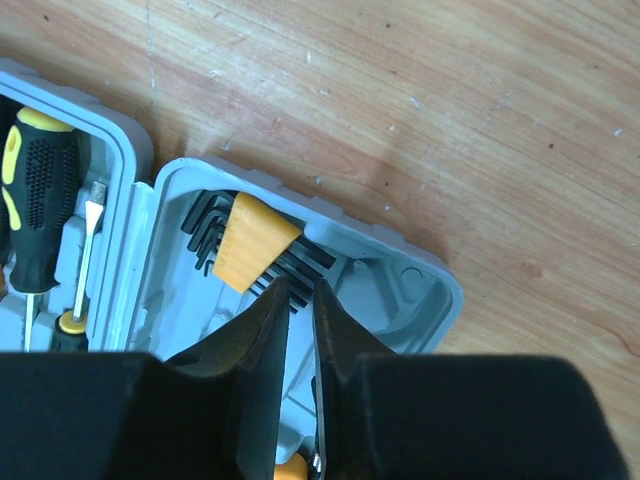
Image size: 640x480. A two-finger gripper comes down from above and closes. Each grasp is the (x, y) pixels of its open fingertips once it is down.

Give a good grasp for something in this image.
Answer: [[295, 255], [332, 177]]

